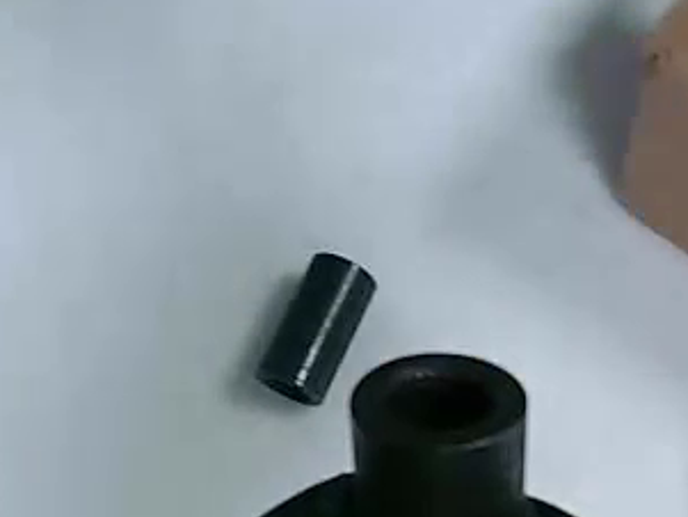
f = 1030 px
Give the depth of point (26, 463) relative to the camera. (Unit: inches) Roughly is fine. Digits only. 10
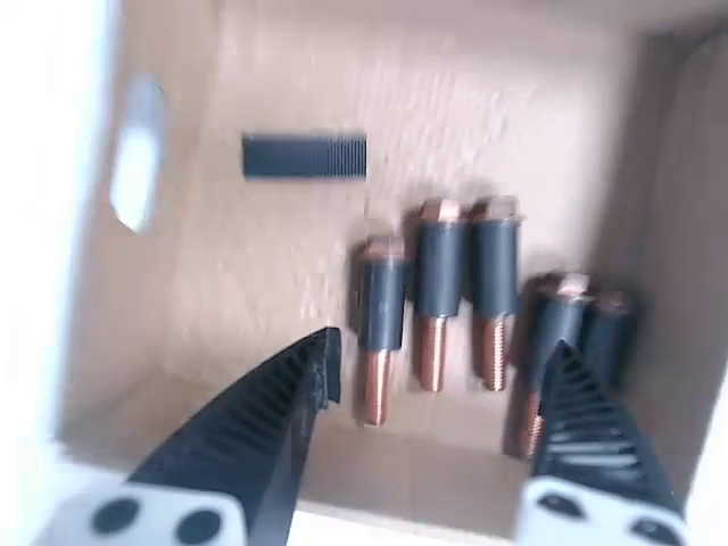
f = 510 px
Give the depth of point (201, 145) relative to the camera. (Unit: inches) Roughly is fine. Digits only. 8
